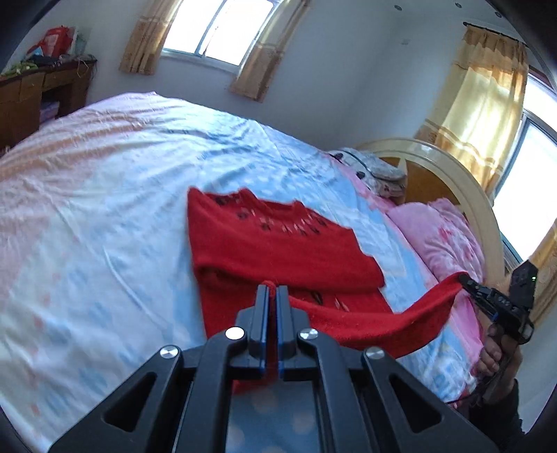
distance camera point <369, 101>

Point <369, 101> sits about 1727 millimetres away.

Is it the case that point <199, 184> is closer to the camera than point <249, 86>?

Yes

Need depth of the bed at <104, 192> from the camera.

It's about 275 millimetres away.

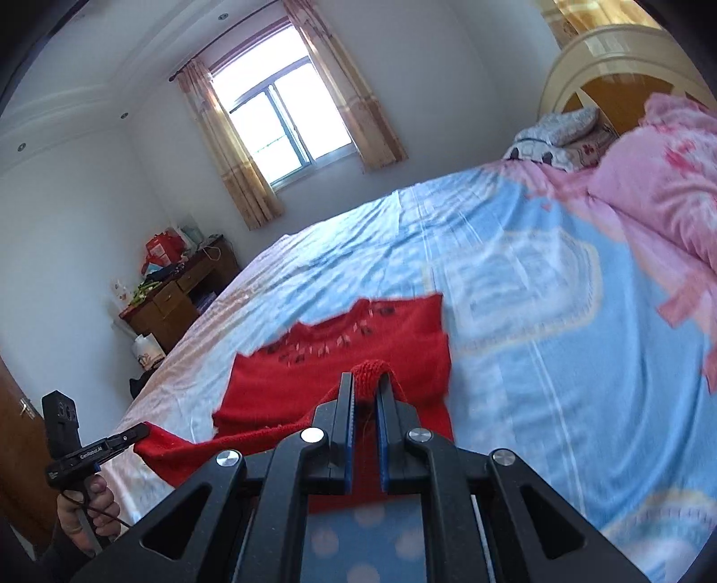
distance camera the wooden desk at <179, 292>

The wooden desk at <179, 292> sits about 1829 millimetres away.

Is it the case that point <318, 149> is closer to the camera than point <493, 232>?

No

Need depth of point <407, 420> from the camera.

It's about 89 millimetres away.

